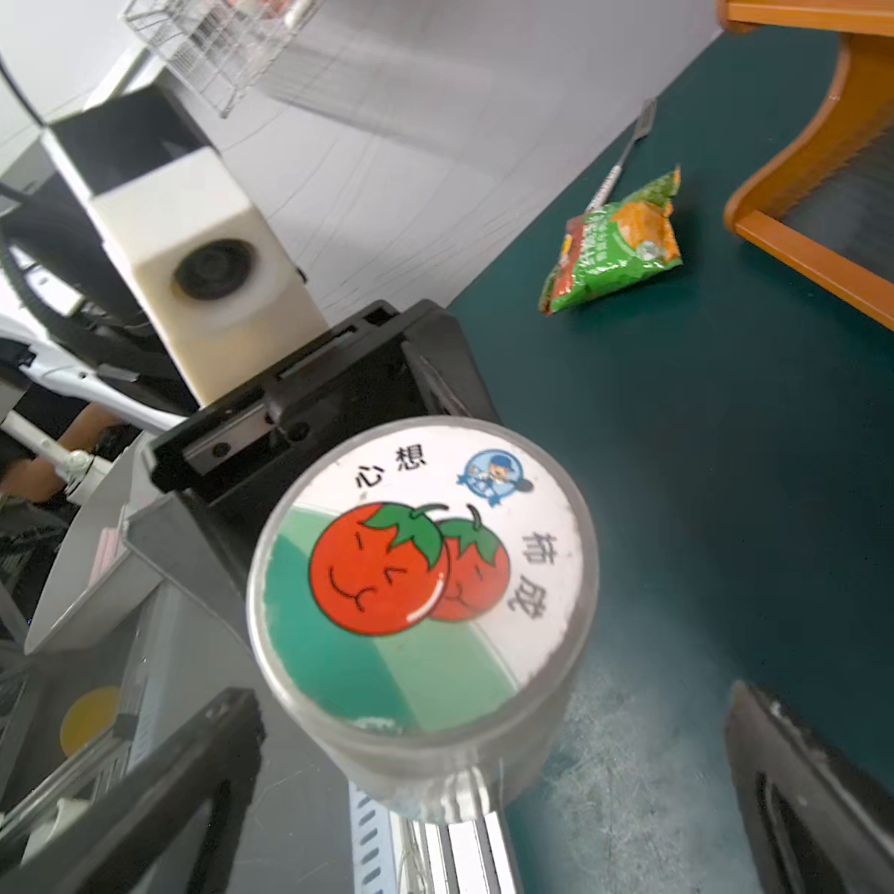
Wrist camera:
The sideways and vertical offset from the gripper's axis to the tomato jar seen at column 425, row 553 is 1.3 cm to the left and 2.1 cm up.
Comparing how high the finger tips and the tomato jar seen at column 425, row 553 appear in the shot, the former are lower.
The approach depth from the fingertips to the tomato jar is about 2.0 cm.
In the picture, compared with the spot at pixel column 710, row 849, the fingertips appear higher.
